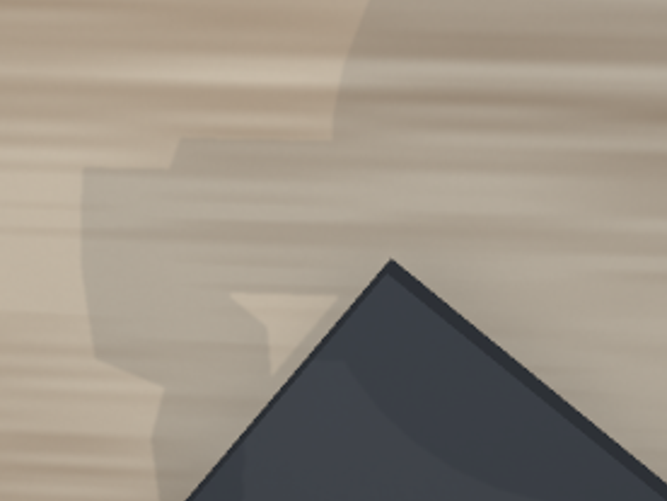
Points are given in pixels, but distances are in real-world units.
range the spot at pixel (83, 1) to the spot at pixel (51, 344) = 5 centimetres.
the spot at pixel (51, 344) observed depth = 14 centimetres.
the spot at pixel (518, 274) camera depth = 13 centimetres.
